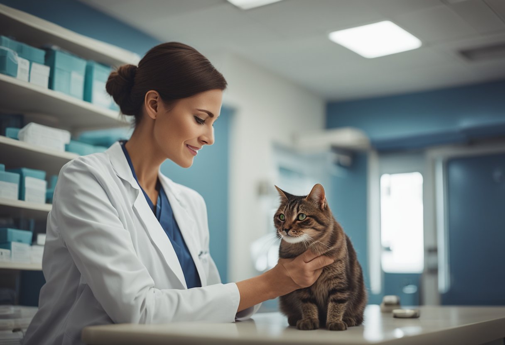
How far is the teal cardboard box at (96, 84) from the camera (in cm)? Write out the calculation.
Endpoints: (100, 64), (97, 105)
Actual span ~ 21.4 cm
Span in pixels = sqrt((100 - 97)**2 + (105 - 64)**2) = 41 px
Focal length ~ 490 px
Distance from the camera = focal length * actual span / span in pixels = 490 * 21.4 / 41 = 255.8 cm
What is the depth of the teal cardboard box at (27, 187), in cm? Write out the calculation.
Endpoints: (10, 171), (45, 172)
Actual span ~ 15.5 cm
Span in pixels = sqrt((45 - 10)**2 + (172 - 171)**2) = 35 px
Distance from the camera = focal length * actual span / span in pixels = 490 * 15.5 / 35 = 217.0 cm
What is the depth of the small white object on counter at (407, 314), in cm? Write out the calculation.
Endpoints: (392, 313), (420, 313)
Actual span ~ 8.0 cm
Span in pixels = 420 - 392 = 28 px
Distance from the camera = focal length * actual span / span in pixels = 490 * 8.0 / 28 = 140.0 cm
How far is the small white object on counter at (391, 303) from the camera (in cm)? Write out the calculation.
Endpoints: (380, 305), (400, 305)
Actual span ~ 7.3 cm
Span in pixels = 400 - 380 = 20 px
Distance from the camera = focal length * actual span / span in pixels = 490 * 7.3 / 20 = 178.8 cm
